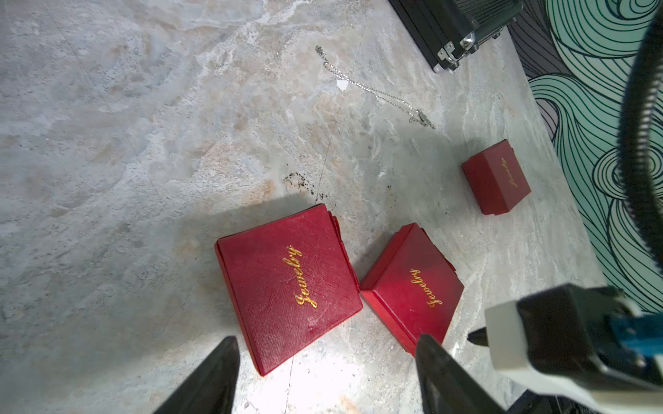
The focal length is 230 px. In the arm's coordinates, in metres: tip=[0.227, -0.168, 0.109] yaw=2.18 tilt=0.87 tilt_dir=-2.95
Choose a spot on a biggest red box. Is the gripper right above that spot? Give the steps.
Biggest red box: pixel (287, 286)
Going straight down, the gripper lands at: (282, 321)
Error right in the image ≈ 0.002 m
Error up in the image ≈ 0.020 m
Image right, in the arm's axes = (cos(yaw), sin(yaw)) = (cos(2.18), sin(2.18)) = (-0.572, 0.820)
Image up, in the arm's axes = (-sin(yaw), cos(yaw)) = (-0.820, -0.572)
Move = error right · image right + error up · image up = 0.002 · (-0.572, 0.820) + 0.020 · (-0.820, -0.572) = (-0.018, -0.010) m
New position = tip + move = (0.227, -0.168) + (-0.018, -0.010) = (0.209, -0.178) m
Length of the move = √((-0.018)² + (-0.010)²) = 0.021 m
Lined up (within 0.02 m)? 0.021 ≥ 0.02, so no
